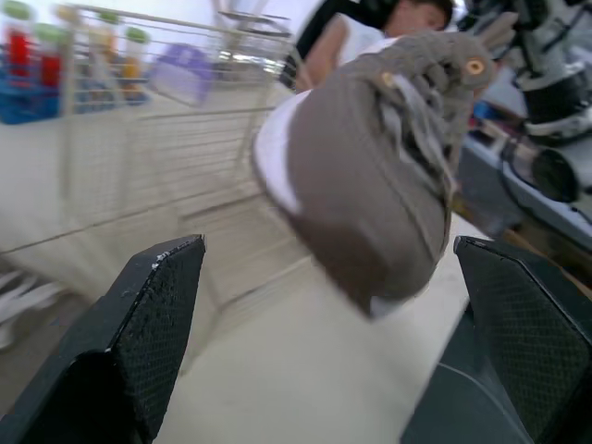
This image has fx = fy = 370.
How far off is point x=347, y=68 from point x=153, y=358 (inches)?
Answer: It comes to 6.5 in.
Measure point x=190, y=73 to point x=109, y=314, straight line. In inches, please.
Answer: Close to 26.2 in.
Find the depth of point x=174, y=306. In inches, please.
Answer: Looks like 3.1 in.
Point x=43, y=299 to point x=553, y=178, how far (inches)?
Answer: Looks like 19.5 in.
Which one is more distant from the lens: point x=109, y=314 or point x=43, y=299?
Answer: Probably point x=43, y=299.
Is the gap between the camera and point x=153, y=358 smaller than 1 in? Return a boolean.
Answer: False
